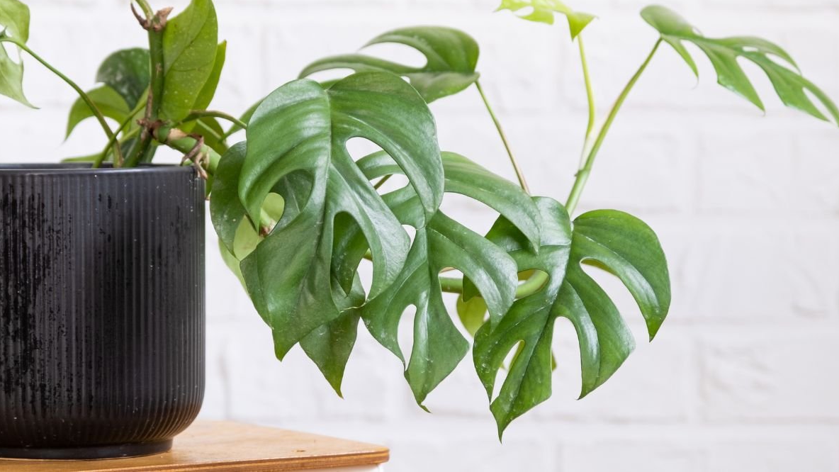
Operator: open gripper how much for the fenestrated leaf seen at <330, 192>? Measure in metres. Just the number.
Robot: 0.097
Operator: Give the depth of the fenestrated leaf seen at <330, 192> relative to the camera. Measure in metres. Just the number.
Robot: 0.927
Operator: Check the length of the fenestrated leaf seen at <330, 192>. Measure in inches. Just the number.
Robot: 5.5
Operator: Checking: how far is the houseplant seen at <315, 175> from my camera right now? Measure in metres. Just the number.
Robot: 0.925
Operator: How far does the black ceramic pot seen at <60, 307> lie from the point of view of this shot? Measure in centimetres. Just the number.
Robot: 95.9
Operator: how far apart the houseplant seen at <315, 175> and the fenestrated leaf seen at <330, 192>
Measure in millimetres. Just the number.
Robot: 11
